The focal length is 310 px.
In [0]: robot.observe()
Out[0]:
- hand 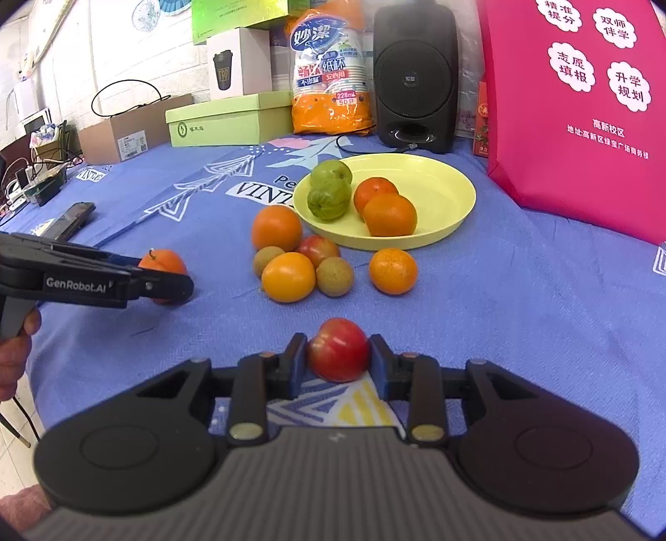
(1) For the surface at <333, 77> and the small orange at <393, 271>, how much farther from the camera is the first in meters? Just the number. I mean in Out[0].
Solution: 0.261
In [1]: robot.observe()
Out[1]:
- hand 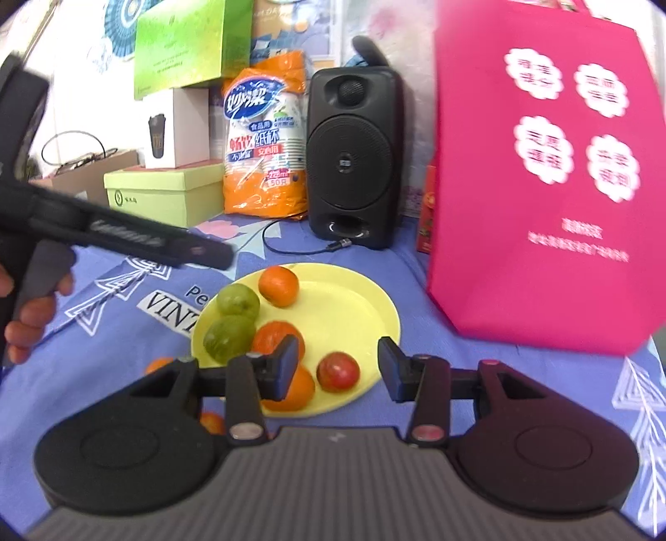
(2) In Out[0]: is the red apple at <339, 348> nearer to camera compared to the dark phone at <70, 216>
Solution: Yes
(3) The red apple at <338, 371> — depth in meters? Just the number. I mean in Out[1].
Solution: 0.209
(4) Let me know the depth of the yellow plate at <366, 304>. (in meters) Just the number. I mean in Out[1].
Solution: 0.304
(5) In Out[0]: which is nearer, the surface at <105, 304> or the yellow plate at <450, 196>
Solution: surface at <105, 304>
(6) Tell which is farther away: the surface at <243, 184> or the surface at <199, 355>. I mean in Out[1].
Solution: surface at <243, 184>
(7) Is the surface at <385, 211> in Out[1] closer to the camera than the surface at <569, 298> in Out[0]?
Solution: No
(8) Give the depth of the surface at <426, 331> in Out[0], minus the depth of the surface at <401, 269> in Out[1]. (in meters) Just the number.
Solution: -0.170
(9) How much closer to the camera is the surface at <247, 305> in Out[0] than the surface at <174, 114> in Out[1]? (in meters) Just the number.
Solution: 0.233
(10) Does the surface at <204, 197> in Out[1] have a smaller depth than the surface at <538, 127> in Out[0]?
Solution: No
